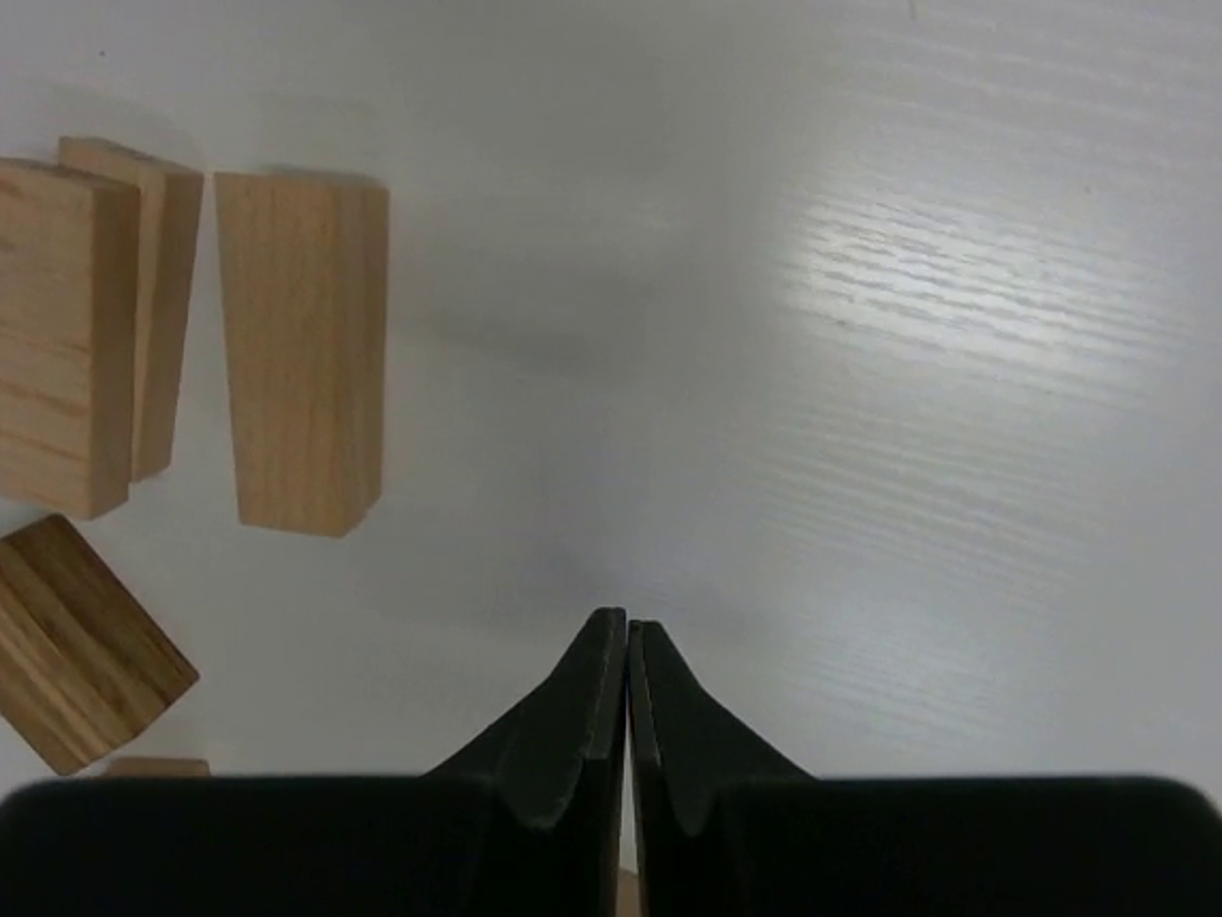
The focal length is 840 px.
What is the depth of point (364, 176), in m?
0.185
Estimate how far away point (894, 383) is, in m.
0.189
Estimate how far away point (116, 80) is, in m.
0.183
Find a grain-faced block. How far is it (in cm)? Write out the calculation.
Position in the image: (56, 225)
Opposite edges: (58, 167), (58, 509)
Apparent span = 509 - 167 = 342 px
Physical span: about 7.4 cm
Distance = focal length * physical span / apparent span = 840 * 7.4 / 342 = 18.2 cm
